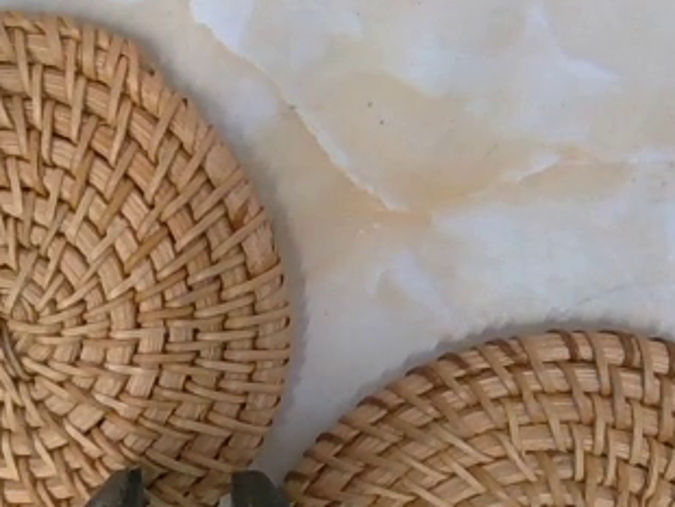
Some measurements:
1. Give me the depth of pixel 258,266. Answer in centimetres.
14.0 centimetres.
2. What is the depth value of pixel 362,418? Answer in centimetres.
14.3 centimetres.
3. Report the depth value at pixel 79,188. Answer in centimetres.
13.6 centimetres.
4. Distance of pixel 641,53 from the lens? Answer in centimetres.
14.3 centimetres.
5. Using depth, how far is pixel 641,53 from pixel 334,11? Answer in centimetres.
4.7 centimetres.
